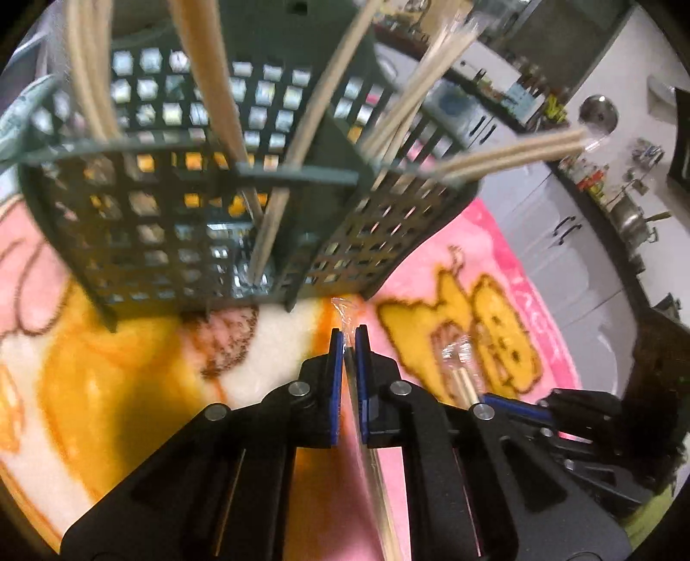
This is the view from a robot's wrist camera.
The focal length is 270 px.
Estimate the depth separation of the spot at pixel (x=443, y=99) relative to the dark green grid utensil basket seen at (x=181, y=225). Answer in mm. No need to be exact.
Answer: 845
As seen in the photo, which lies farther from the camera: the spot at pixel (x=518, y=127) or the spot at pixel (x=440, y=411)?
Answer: spot at pixel (x=518, y=127)
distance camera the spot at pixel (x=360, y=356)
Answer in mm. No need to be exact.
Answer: 96
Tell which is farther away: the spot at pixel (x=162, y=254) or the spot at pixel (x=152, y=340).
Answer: spot at pixel (x=152, y=340)
